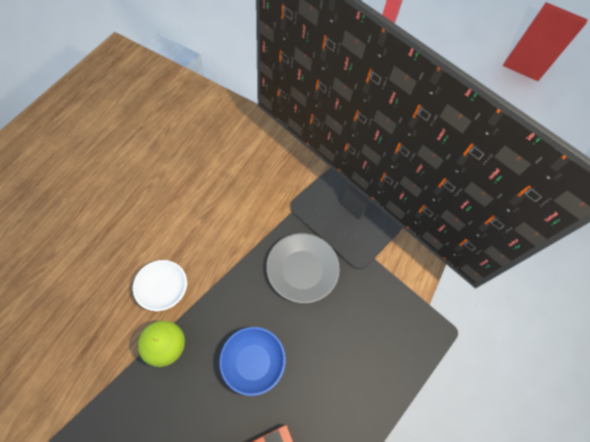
Which sits closer to the camera, the bowl located at 253,361 or the spot at 379,68, in this frame? The spot at 379,68
What's the camera depth reading for the monitor located at 417,145? About 599 millimetres
What's the depth of the plate located at 302,268 in this frame? About 851 millimetres
Give me the range from the camera to the spot at 251,439. About 714 millimetres
Camera distance of the spot at 375,249? About 876 millimetres
